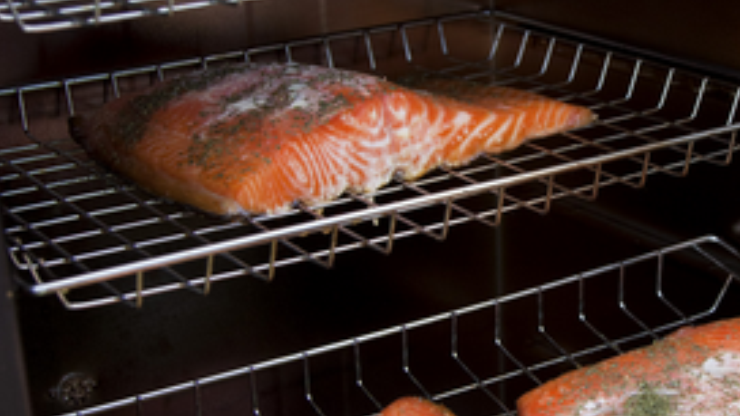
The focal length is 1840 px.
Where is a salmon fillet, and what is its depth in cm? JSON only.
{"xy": [300, 134], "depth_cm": 80.4}
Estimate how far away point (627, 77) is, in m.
0.989
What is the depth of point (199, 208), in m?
0.801
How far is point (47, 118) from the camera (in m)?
0.893
